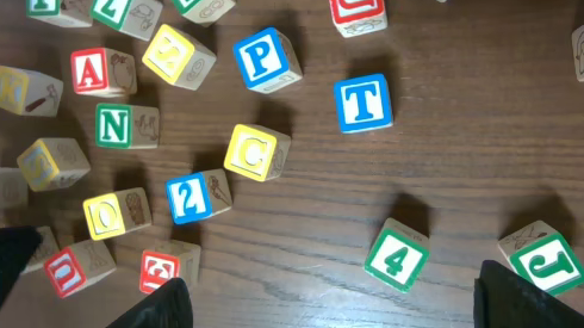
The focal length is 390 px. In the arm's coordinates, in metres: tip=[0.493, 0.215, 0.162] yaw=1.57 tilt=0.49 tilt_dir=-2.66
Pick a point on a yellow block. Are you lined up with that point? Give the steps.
Yellow block: at (168, 54)
Spot straight below the gripper: (383, 214)
Gap right in the image ≈ -0.137 m
Gap up in the image ≈ 0.104 m
Image right, in the arm's axes = (cos(yaw), sin(yaw)) = (cos(1.57), sin(1.57)) = (0.001, 1.000)
Image up, in the arm's axes = (-sin(yaw), cos(yaw)) = (-1.000, 0.001)
Move = gap right × image right + gap up × image up = -0.137 × (0.001, 1.000) + 0.104 × (-1.000, 0.001) = (-0.104, -0.137) m
Goal = tip + move = (0.493, 0.215) + (-0.104, -0.137) = (0.389, 0.078) m
Distance to move = √((-0.104)² + (-0.137)²) = 0.172 m
Lined up (within 0.02 m)? 0.172 ≥ 0.02, so no
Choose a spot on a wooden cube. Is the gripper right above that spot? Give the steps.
Wooden cube: at (53, 162)
Spot straight below the gripper: (383, 214)
Gap right in the image ≈ -0.236 m
Gap up in the image ≈ 0.032 m
Image right, in the arm's axes = (cos(yaw), sin(yaw)) = (cos(1.57), sin(1.57)) = (0.001, 1.000)
Image up, in the arm's axes = (-sin(yaw), cos(yaw)) = (-1.000, 0.001)
Move = gap right × image right + gap up × image up = -0.236 × (0.001, 1.000) + 0.032 × (-1.000, 0.001) = (-0.032, -0.236) m
Goal = tip + move = (0.493, 0.215) + (-0.032, -0.236) = (0.461, -0.021) m
Distance to move = √((-0.032)² + (-0.236)²) = 0.238 m
Lined up (within 0.02 m)? 0.238 ≥ 0.02, so no
